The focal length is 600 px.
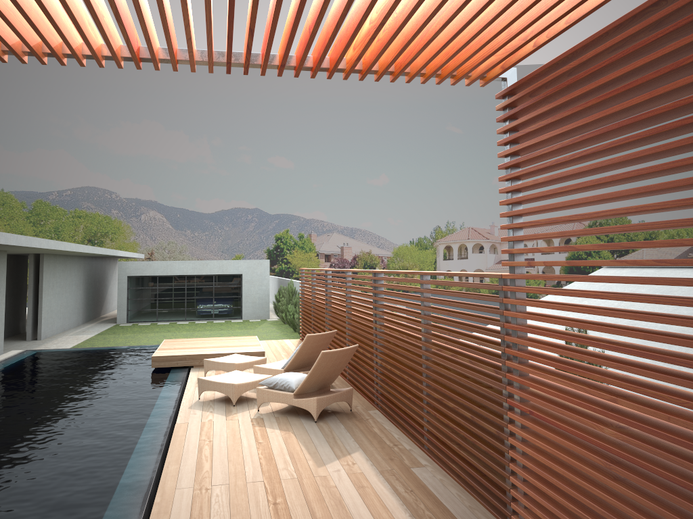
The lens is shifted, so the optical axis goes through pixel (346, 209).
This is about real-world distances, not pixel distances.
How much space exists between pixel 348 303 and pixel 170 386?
9.90 feet

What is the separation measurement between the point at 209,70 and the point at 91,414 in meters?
5.53

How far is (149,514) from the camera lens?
482cm

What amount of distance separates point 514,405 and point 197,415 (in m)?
4.58

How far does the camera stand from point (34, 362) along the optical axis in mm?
11702

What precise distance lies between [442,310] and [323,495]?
1826 mm

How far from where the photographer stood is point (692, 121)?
8.22 feet

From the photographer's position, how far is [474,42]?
11.7 ft

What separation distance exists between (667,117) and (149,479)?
4853mm

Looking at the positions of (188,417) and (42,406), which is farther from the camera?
(42,406)

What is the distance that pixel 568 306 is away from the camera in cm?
340

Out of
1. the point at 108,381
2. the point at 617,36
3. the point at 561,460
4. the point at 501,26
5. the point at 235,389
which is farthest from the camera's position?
the point at 108,381

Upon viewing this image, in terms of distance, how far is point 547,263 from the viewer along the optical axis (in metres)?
3.61

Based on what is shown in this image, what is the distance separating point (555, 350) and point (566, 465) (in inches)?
26.7

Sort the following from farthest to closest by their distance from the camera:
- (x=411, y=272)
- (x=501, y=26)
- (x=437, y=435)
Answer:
(x=411, y=272) → (x=437, y=435) → (x=501, y=26)

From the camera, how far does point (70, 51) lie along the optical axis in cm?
362

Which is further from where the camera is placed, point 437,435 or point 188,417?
point 188,417

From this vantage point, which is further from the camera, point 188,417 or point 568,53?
point 188,417

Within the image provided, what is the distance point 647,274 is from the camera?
48.2 feet

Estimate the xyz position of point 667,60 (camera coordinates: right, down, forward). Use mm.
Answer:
(1477, -686, 2751)

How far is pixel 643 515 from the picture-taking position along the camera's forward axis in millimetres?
2811

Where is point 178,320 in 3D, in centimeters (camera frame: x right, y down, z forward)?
(-770, 510, 2738)

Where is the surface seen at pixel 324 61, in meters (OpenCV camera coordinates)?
(-0.15, -0.98, 3.95)
